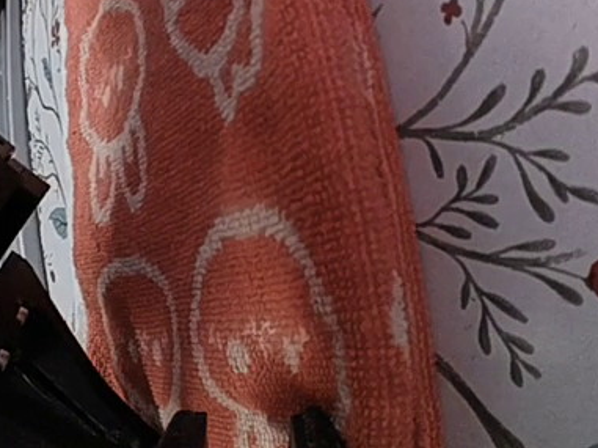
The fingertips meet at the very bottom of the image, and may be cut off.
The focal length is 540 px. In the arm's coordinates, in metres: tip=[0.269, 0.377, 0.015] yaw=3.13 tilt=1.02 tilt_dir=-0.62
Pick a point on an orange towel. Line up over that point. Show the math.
Orange towel: pixel (245, 230)
Spot straight below the gripper: (267, 423)
Gap right in the picture: about -0.004 m
Gap up in the picture: about 0.038 m
Picture right, in the arm's axes = (cos(yaw), sin(yaw)) = (cos(3.13), sin(3.13)) = (-1.000, 0.012)
Picture up, in the arm's axes = (-sin(yaw), cos(yaw)) = (-0.012, -1.000)
Move = gap right * picture right + gap up * picture up = -0.004 * (-1.000, 0.012) + 0.038 * (-0.012, -1.000) = (0.004, -0.038) m
Target = tip + move = (0.269, 0.377) + (0.004, -0.038) = (0.273, 0.339) m
Distance to move = sqrt(0.004^2 + (-0.038)^2) = 0.038 m
Lined up already (within 0.02 m)? 0.038 >= 0.02, so no
